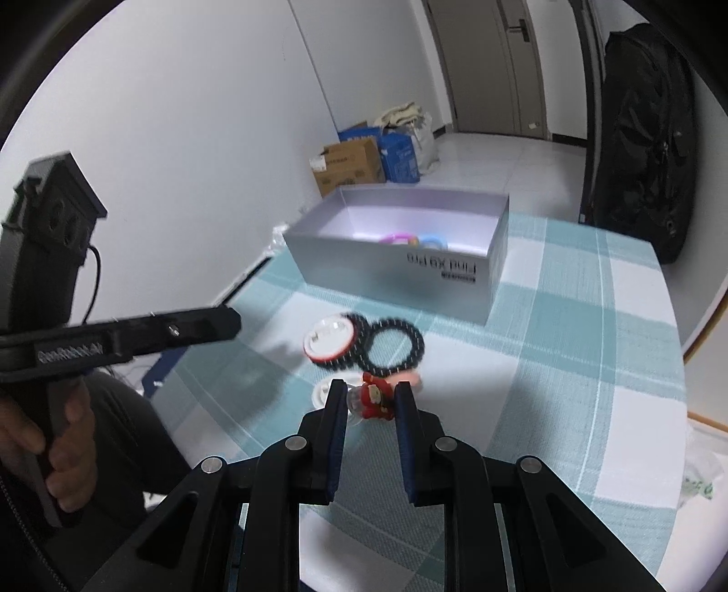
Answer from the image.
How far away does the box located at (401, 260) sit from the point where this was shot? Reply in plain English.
Maybe 7.5 inches.

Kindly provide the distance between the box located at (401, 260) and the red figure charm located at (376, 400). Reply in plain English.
My estimate is 4.2 inches.

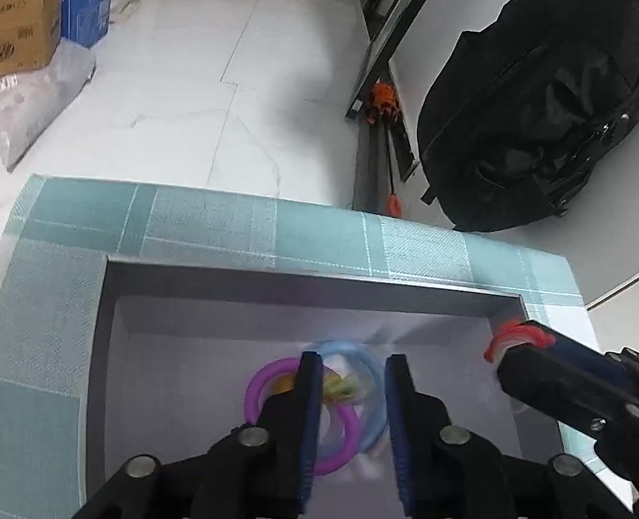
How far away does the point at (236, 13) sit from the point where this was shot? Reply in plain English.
Maybe 48.7 inches.

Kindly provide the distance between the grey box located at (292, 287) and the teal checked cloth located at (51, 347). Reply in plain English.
My estimate is 4.6 inches.

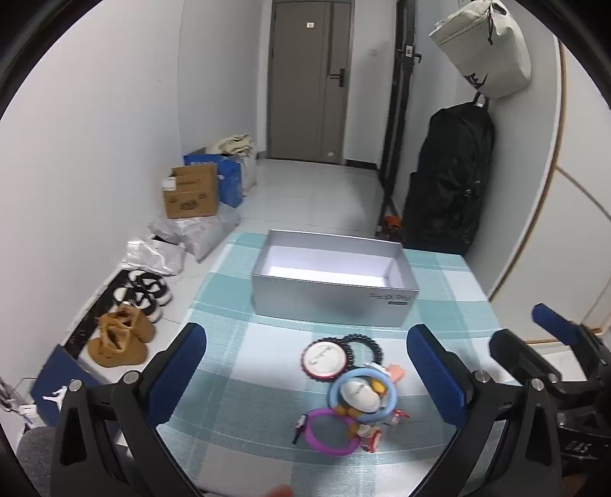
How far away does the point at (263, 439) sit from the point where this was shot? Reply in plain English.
Maybe 6.2 inches.

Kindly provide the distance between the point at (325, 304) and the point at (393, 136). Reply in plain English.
My estimate is 81.9 inches.

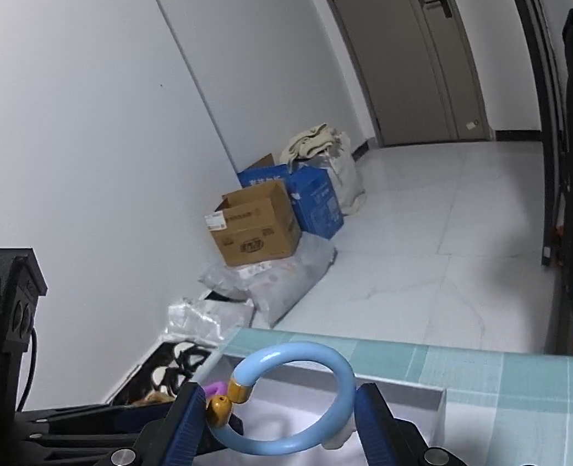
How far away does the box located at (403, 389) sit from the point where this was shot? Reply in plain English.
Maybe 7.2 inches.

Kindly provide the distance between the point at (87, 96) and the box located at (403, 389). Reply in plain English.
My estimate is 43.7 inches.

